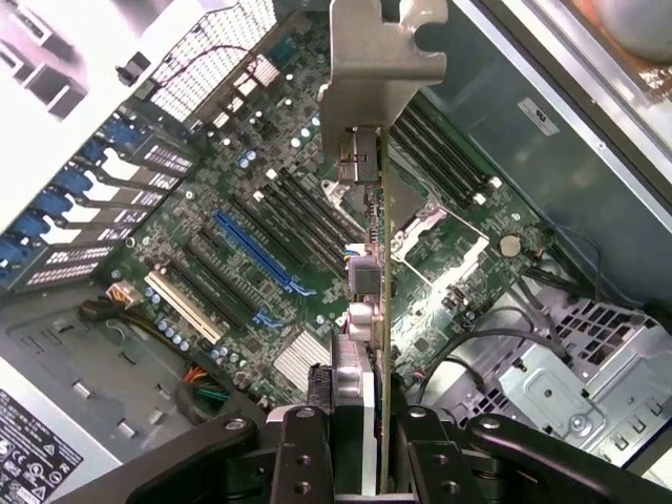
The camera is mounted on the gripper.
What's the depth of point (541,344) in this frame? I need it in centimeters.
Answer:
31.4 centimeters
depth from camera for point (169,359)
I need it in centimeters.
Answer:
37.0 centimeters
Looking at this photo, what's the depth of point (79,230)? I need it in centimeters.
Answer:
29.0 centimeters
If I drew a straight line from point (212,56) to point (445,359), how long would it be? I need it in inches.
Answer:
12.7 inches
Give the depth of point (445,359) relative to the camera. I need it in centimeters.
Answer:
39.2 centimeters
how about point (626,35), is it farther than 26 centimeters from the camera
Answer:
yes
